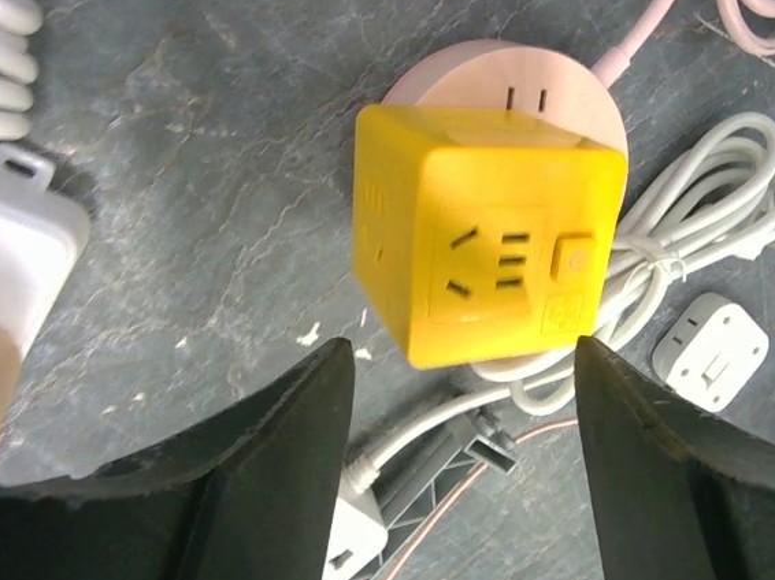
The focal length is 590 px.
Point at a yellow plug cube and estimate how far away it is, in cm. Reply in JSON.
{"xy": [490, 190], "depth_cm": 14.2}
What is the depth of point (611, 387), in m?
0.111
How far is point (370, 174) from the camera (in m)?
0.166
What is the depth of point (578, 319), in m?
0.171
